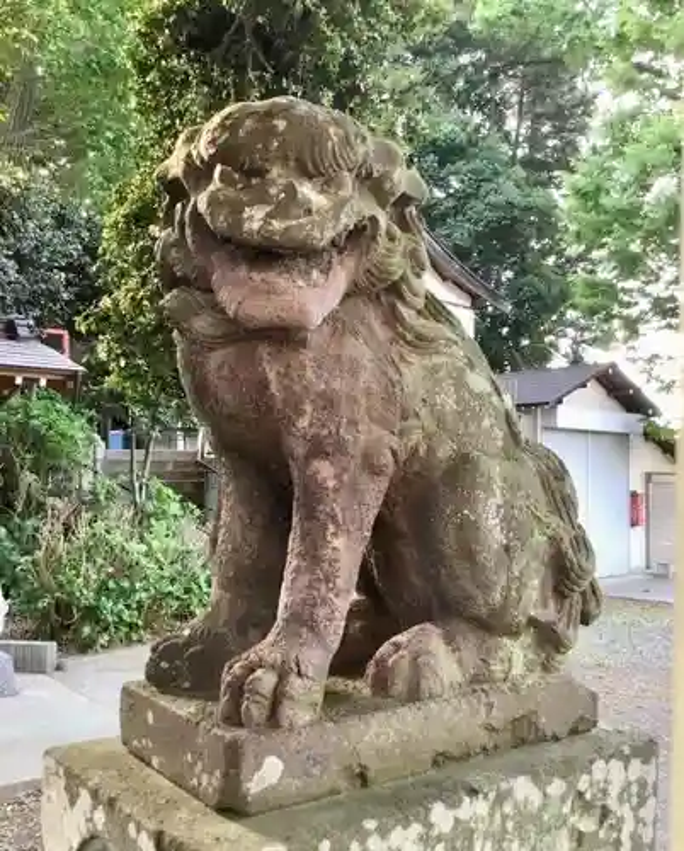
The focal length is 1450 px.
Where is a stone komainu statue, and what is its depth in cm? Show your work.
Pixel: (351, 434)
Edges: (254, 102), (427, 695)
Size in pixels = sqrt((427 - 254)^2 + (695 - 102)^2) = 618 px
Real size ≈ 85.3 cm
Depth = focal length * real size / size in pixels = 1450 * 85.3 / 618 = 200.1 cm
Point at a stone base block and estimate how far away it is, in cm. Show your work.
Pixel: (339, 741)
Edges: (135, 754), (594, 717)
Size in pixels = sqrt((594 - 135)^2 + (754 - 717)^2) = 460 px
Real size ≈ 62.0 cm
Depth = focal length * real size / size in pixels = 1450 * 62.0 / 460 = 195.4 cm
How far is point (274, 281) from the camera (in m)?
1.859
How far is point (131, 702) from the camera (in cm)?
206.6
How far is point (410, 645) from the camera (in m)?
2.041
